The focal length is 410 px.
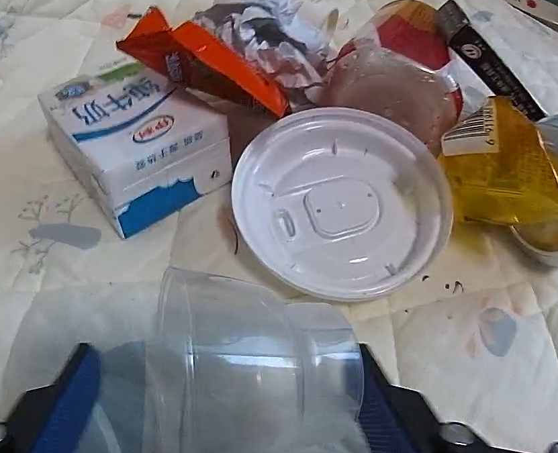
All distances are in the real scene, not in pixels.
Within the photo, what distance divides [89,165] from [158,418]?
0.350ft

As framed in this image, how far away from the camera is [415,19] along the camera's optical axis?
0.711 ft

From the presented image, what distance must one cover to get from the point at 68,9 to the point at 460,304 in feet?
1.15

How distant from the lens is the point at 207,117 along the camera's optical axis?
0.18m

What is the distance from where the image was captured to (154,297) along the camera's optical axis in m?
0.16

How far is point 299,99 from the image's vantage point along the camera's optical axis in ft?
0.67

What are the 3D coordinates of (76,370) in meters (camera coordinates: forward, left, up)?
(0.092, 0.051, -0.037)

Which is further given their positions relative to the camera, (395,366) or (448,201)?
(448,201)

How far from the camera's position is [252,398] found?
9.4 centimetres

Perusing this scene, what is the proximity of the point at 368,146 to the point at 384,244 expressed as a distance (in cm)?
4.7

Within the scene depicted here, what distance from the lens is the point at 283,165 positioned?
0.628ft

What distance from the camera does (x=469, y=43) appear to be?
0.626ft

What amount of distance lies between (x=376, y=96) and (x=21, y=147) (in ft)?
0.71

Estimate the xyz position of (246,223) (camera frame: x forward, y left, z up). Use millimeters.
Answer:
(167, 13, 1)

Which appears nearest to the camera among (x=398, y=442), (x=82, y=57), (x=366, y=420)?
(x=398, y=442)

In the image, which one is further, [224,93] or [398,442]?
[224,93]

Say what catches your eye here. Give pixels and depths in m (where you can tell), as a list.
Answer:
- orange wrapper (212,57): 0.157 m
- yellow wrapper (501,164): 0.141 m
- clear plastic cup (254,380)
- white lid (341,206): 0.187 m
- milk carton (139,144): 0.164 m

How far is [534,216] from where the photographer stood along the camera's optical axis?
0.14 m
